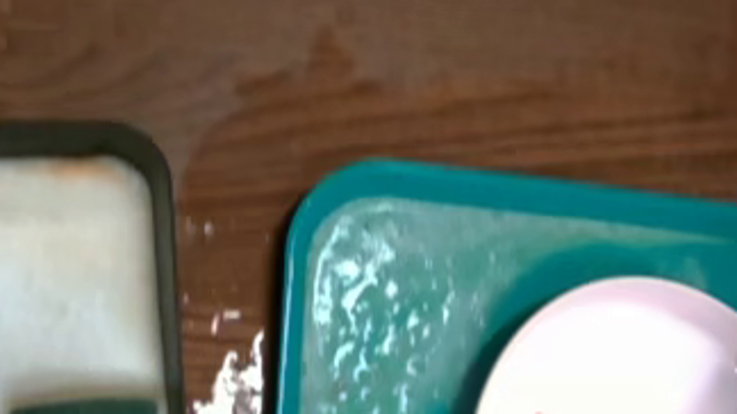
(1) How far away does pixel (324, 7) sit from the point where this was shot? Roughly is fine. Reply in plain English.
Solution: Pixel (324, 7) lies at roughly 372 mm from the camera.
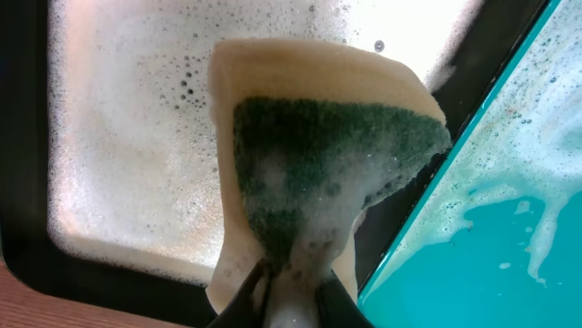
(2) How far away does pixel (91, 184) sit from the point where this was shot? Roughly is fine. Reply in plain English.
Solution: Pixel (91, 184) lies at roughly 168 mm from the camera.
